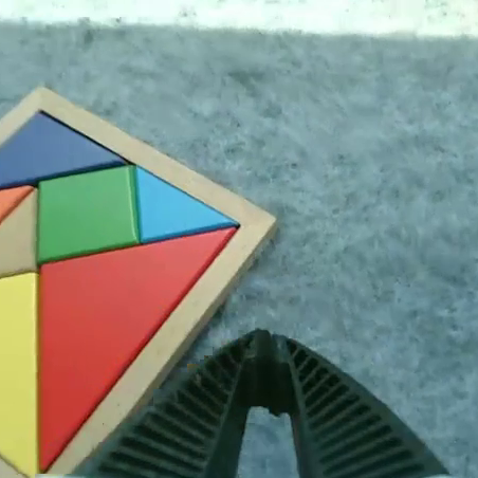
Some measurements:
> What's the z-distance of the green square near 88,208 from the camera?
17.0 cm
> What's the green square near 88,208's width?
3.4 cm
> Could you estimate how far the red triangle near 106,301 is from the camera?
15.5 cm
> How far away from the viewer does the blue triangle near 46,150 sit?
18.5 cm
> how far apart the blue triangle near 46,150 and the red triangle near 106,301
7.2 cm
